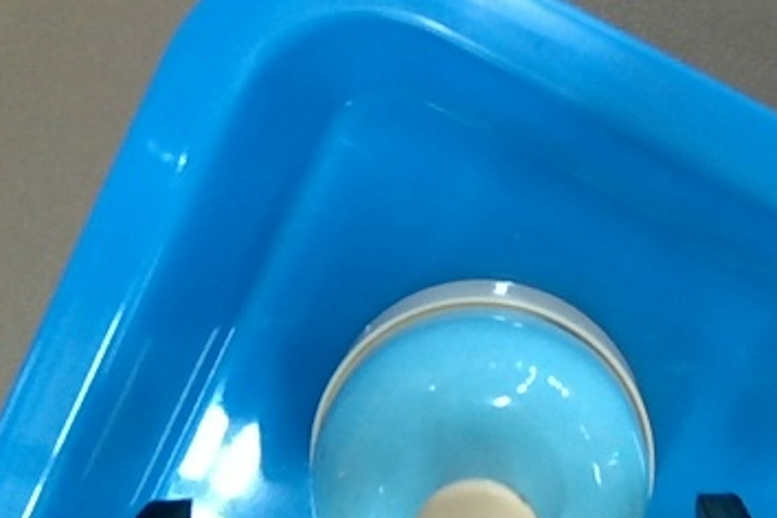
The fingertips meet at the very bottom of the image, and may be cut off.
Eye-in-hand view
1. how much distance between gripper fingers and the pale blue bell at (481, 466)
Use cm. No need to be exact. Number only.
3
